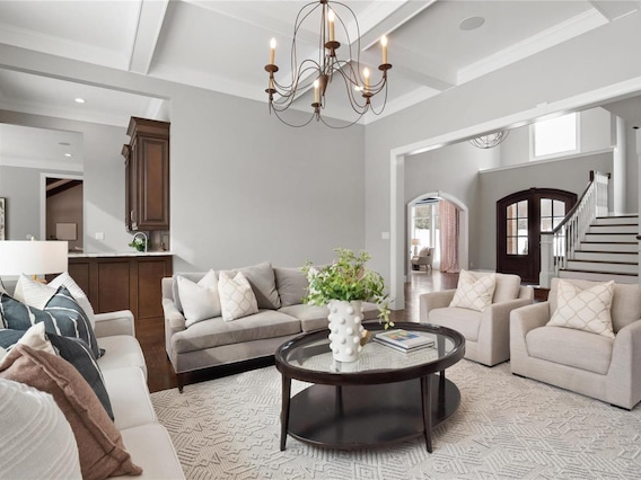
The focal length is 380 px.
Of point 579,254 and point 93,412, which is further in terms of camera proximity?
point 579,254

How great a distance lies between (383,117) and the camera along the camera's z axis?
5.94 metres

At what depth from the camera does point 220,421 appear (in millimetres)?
2353

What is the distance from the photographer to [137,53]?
12.8 ft

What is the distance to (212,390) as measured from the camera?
281 cm

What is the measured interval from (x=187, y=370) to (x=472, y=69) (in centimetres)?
439

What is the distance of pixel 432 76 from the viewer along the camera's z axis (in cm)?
446

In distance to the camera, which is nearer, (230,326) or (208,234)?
(230,326)

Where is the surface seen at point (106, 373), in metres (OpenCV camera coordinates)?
(-1.04, 0.65, 1.84)

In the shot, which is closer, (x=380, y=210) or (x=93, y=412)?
(x=93, y=412)

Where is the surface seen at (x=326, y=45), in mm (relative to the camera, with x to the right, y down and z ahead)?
(36, -1172, 2306)

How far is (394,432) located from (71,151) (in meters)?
7.84

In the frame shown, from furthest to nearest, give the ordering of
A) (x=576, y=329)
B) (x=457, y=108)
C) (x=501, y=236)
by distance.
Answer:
1. (x=501, y=236)
2. (x=457, y=108)
3. (x=576, y=329)

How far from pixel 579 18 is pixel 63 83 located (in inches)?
223

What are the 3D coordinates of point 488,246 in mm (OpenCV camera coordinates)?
(4586, 170, 10600)

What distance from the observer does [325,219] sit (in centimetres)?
596

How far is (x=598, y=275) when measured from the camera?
6.50m

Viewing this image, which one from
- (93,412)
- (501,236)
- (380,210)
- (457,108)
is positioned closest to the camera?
(93,412)

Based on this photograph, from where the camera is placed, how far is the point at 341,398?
235cm

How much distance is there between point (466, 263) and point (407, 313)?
5.84 meters

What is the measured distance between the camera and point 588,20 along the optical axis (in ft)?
11.6

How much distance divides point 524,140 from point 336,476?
10653 mm

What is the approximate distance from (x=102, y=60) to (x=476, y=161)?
9.26 metres
